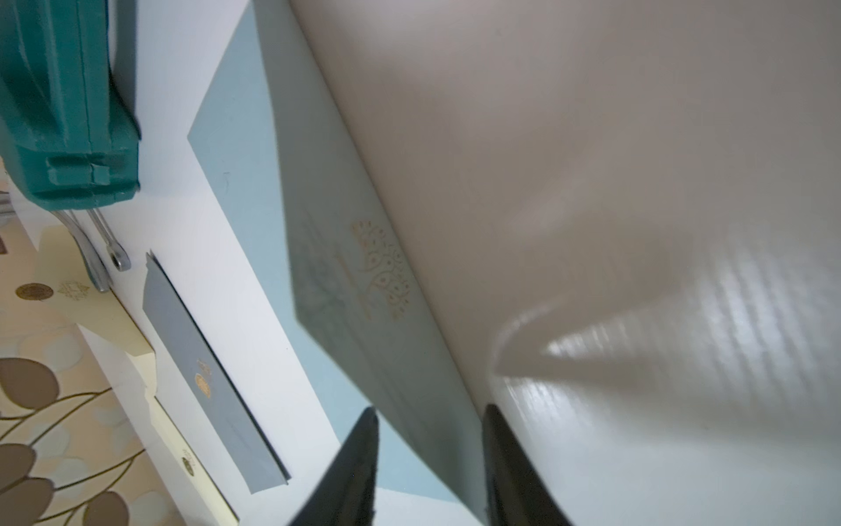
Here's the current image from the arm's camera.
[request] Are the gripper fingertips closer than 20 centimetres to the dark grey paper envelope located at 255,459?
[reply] nope
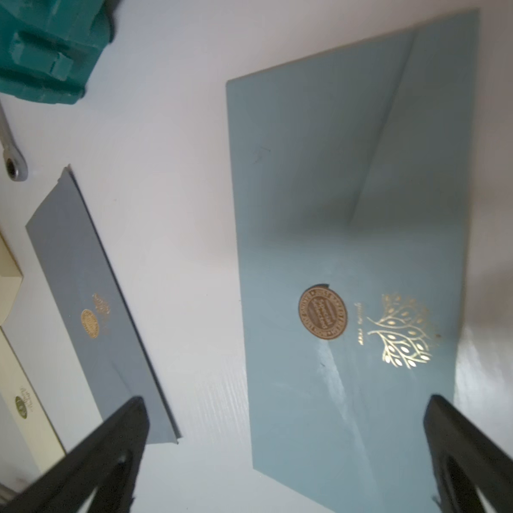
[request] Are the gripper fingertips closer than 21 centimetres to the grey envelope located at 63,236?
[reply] nope
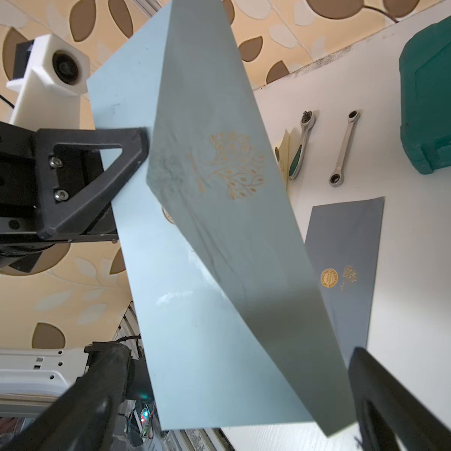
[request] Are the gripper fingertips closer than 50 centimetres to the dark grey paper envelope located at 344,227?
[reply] yep
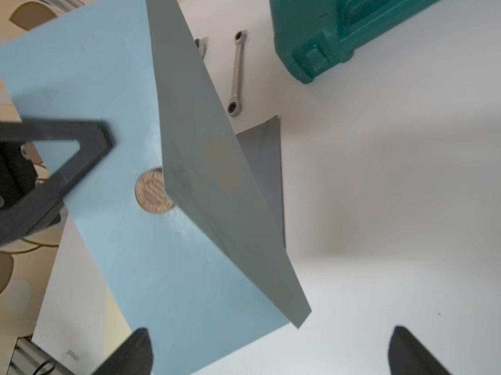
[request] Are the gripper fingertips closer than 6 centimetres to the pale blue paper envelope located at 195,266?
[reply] nope
